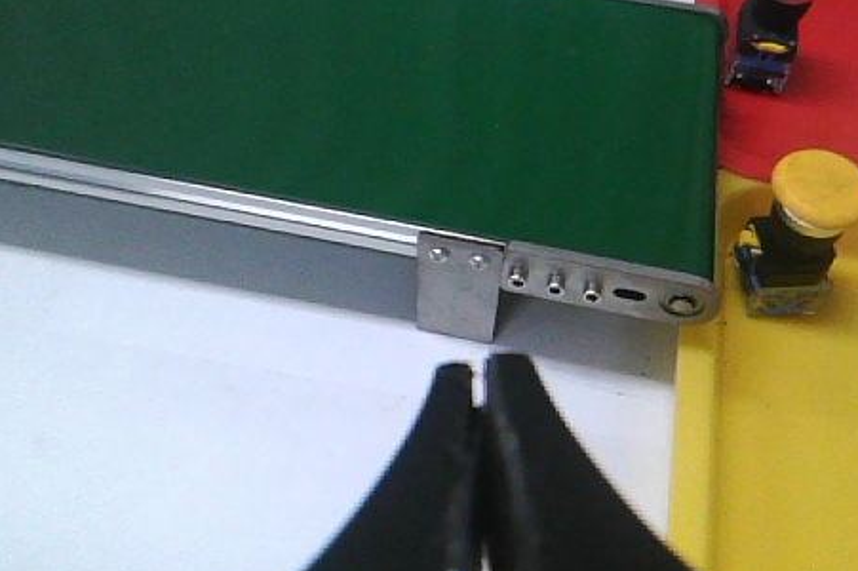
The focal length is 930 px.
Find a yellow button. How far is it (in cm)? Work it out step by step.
Position in the image: (822, 193)
Opposite edges: (802, 151), (842, 227)
Size in pixels = √((842 − 802)² + (227 − 151)²) = 86 px
Actual size ≈ 3.5 cm
Distance = focal length × actual size ÷ size in pixels = 930 × 3.5 ÷ 86 = 37.8 cm
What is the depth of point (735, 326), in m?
0.41
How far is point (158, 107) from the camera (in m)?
0.38
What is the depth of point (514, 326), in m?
0.41
